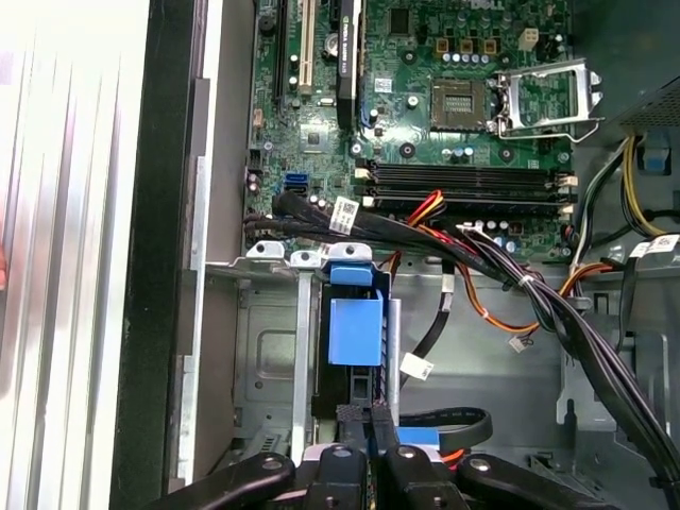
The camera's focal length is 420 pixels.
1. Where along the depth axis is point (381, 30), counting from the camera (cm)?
Approx. 32.5 cm
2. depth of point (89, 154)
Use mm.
Approx. 336 mm
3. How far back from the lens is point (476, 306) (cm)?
Approx. 29.8 cm
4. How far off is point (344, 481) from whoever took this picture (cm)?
Approx. 9.6 cm
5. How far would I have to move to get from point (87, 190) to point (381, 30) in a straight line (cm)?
Approx. 26.4 cm
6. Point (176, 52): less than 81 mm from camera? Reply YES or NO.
NO
